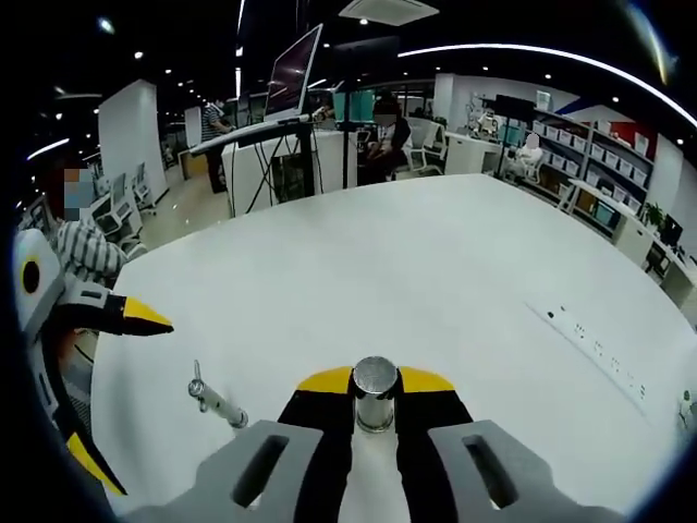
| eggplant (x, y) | not visible |
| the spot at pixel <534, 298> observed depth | 24 cm |
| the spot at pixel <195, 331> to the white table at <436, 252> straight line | 33 cm |
